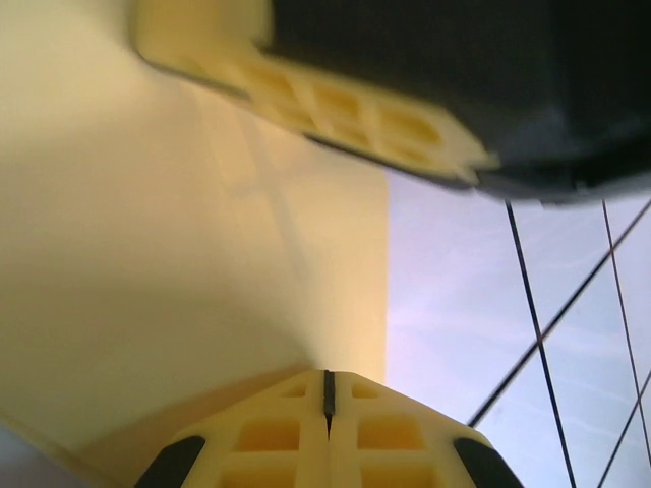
Question: Find the gripper-frame vertical offset from the pointing axis to the sheet at pixel (183, 254). I need it in mm. A rough figure will do. Write numbers in words.
Answer: Thirty-six millimetres up.

Question: Checking: how far is the sheet at pixel (183, 254) from my camera right now in mm? A rough figure will do. Write numbers in words.
Answer: Seventy-nine millimetres.

Question: Say whether the sheet at pixel (183, 254) is left of the gripper.
Answer: Yes.

